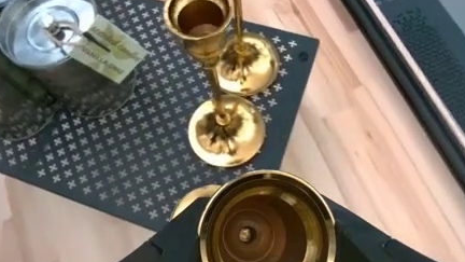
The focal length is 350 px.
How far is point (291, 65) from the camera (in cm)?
32.7
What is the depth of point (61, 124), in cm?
32.9
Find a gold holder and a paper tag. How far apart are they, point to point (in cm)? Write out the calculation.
Gold holder: pixel (227, 123), depth ≈ 28.8 cm
Paper tag: pixel (106, 51), depth ≈ 25.3 cm
Offset in the image plane ≈ 10.2 cm
Depth offset = 28.8 − 25.3 = 3.5 cm
Straight-line distance = √(offset in the image plane² + depth offset²) = √(10.2² + 3.5²) = 10.8 cm
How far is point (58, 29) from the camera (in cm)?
26.0
